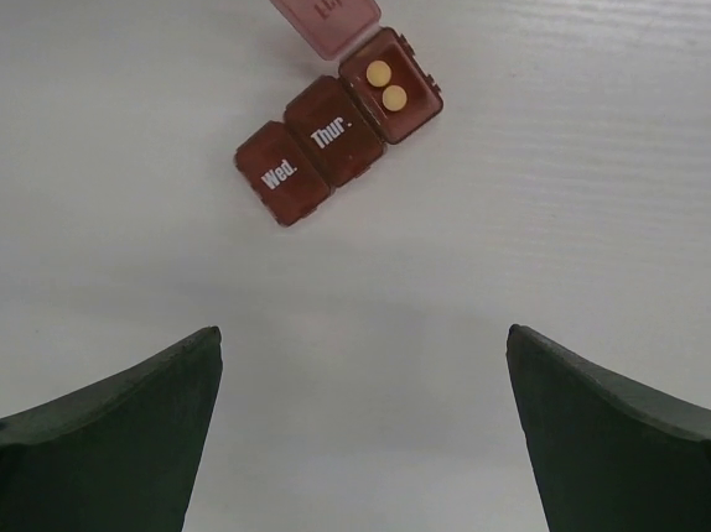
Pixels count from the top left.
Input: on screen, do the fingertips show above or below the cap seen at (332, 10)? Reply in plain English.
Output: The fingertips appear below the cap seen at (332, 10) in the shot.
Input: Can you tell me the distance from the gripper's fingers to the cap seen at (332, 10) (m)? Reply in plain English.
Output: Distance is 0.117 metres.
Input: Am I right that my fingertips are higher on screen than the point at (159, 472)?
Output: Yes.
